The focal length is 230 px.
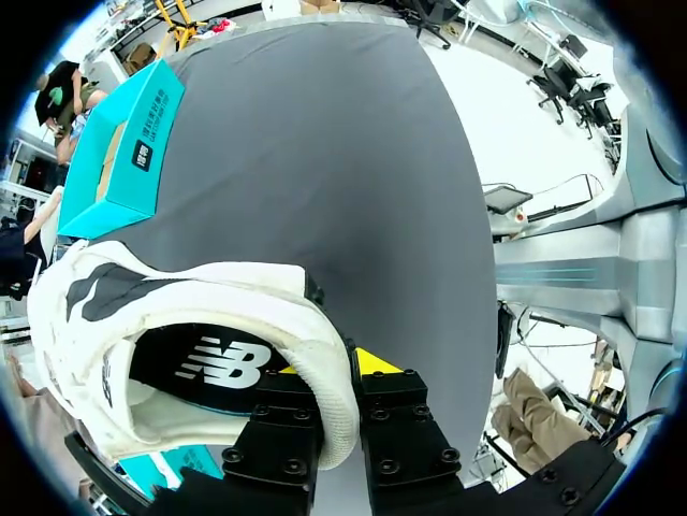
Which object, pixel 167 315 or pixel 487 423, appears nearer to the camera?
pixel 167 315

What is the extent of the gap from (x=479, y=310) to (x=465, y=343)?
0.068 m

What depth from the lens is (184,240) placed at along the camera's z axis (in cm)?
33.7

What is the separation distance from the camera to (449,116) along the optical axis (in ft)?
1.248

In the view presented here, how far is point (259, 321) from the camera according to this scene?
0.078 metres

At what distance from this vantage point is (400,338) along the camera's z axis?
354mm

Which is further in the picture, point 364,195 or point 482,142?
point 482,142

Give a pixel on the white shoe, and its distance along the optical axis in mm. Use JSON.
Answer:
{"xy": [194, 312], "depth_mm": 69}

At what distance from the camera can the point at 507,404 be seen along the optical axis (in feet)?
3.555

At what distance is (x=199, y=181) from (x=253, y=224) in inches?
6.00

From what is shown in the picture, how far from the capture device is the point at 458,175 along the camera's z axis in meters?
0.374

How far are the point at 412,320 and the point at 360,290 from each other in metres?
0.104

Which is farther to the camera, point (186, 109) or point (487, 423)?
point (487, 423)

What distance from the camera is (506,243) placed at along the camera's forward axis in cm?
69.3

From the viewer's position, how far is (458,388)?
0.357 m

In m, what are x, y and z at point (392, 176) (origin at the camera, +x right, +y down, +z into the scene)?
(0.087, -0.149, 0.364)

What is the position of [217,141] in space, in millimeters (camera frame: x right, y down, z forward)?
(-243, -238, 348)

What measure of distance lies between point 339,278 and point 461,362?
11.16 inches
